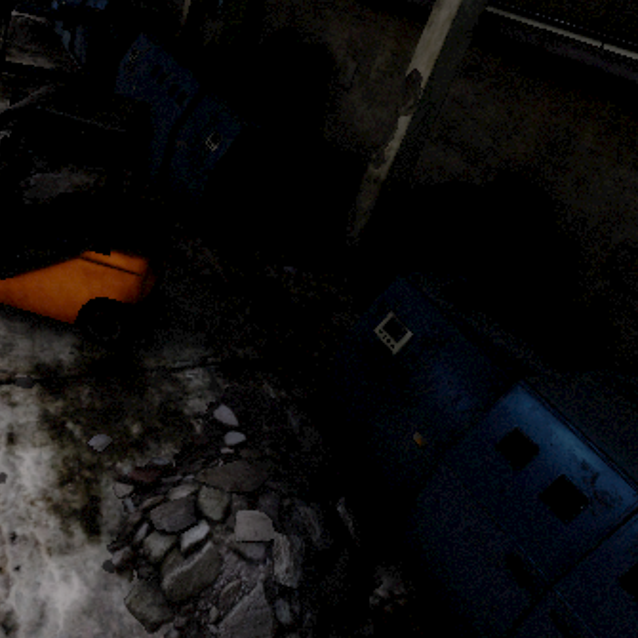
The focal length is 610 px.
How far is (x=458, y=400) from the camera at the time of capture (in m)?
5.43

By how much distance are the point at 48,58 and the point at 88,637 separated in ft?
45.4

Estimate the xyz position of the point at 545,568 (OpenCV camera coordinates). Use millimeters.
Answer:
(1417, 1577, 4690)

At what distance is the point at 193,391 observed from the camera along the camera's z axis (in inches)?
249

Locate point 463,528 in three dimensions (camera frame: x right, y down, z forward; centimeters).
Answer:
(101, 151, 517)

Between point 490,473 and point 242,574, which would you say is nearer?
point 242,574

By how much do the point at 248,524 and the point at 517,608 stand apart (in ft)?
6.19

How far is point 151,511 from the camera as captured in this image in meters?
4.85

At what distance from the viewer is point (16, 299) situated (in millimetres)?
5911

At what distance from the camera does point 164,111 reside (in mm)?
9578

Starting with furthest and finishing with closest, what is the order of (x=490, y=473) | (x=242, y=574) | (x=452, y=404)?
(x=452, y=404), (x=490, y=473), (x=242, y=574)

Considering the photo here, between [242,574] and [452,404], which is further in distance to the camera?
[452,404]

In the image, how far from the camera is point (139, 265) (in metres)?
5.77

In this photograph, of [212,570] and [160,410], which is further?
[160,410]

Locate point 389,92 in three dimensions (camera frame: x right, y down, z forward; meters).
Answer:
(1.53, -5.06, 13.41)

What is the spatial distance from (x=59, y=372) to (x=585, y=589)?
447cm

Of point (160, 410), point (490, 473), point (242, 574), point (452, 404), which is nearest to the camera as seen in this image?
point (242, 574)

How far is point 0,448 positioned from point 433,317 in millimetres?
3882

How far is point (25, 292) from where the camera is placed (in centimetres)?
586

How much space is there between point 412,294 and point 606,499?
7.06 feet

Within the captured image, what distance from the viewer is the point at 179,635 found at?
14.5ft

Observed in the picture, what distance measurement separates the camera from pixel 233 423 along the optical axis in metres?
6.18

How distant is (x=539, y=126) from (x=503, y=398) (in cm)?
721
